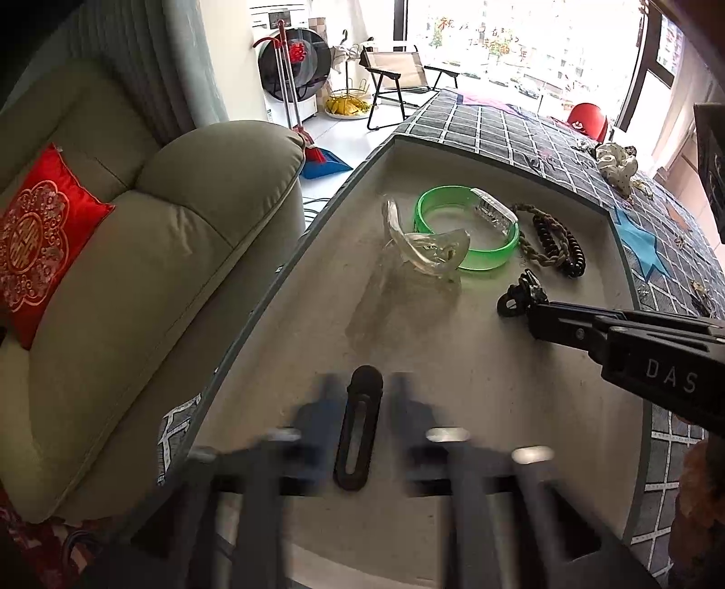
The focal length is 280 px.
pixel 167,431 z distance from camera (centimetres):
16.0
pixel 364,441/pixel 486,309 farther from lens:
pixel 486,309
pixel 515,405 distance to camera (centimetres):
12.3
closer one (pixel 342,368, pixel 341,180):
pixel 342,368
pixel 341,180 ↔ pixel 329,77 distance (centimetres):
110.8
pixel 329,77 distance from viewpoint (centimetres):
145.1
